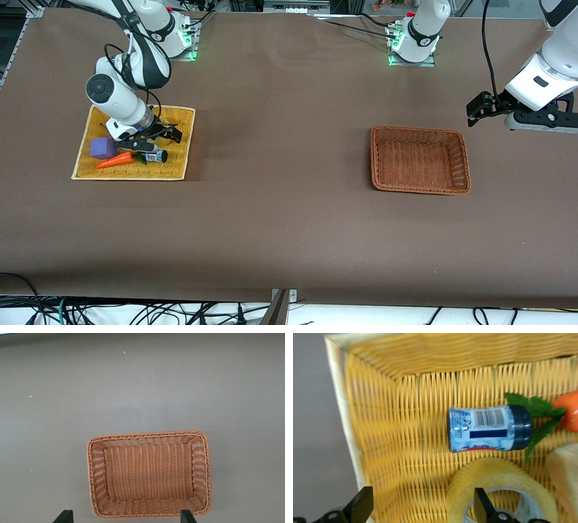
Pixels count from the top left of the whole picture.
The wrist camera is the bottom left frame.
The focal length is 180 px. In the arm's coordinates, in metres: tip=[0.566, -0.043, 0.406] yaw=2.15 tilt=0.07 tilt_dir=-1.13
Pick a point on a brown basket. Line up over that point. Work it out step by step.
Brown basket: pixel (149, 434)
Going straight down, the gripper lands at: (144, 454)
Error right in the image ≈ 0.018 m
Error up in the image ≈ 0.062 m
Image right, in the arm's axes = (cos(yaw), sin(yaw)) = (cos(2.15), sin(2.15)) = (-0.547, 0.837)
Image up, in the arm's axes = (-sin(yaw), cos(yaw)) = (-0.837, -0.547)
Move = error right × image right + error up × image up = 0.018 × (-0.547, 0.837) + 0.062 × (-0.837, -0.547) = (-0.062, -0.019) m
Goal = tip + move = (0.566, -0.043) + (-0.062, -0.019) = (0.504, -0.062) m
Distance to move = √((-0.062)² + (-0.019)²) = 0.065 m
Lined up already (within 0.02 m)? 0.065 ≥ 0.02, so no
